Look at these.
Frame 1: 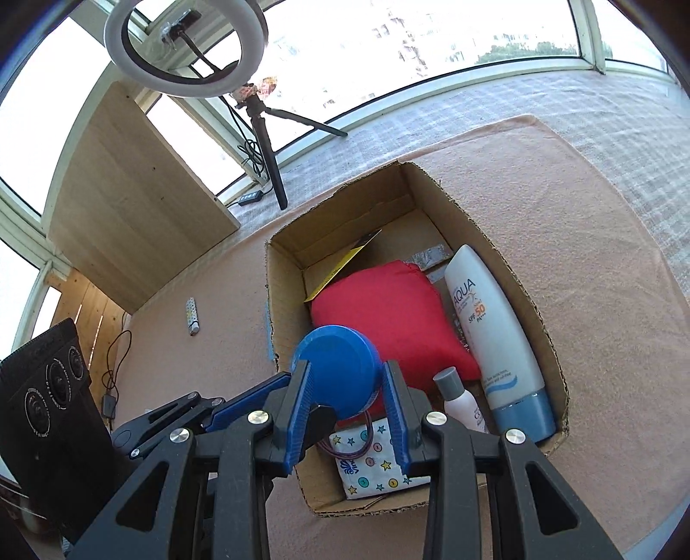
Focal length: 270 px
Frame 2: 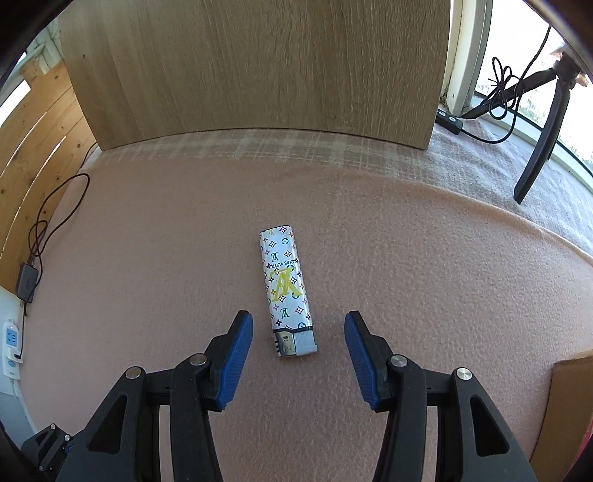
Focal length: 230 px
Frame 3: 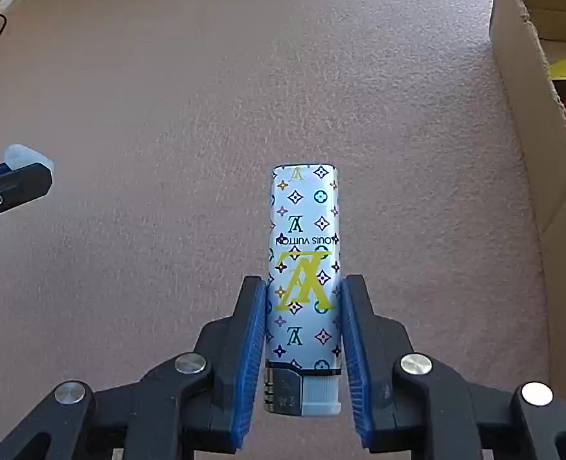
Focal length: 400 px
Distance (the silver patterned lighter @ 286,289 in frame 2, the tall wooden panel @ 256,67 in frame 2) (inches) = 7.8
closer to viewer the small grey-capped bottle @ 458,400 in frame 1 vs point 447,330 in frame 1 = small grey-capped bottle @ 458,400 in frame 1
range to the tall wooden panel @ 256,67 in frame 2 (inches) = 6.1
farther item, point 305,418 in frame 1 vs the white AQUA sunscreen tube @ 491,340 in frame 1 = white AQUA sunscreen tube @ 491,340 in frame 1
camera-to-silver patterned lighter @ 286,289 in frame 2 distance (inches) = 5.2
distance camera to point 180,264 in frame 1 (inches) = 20.3
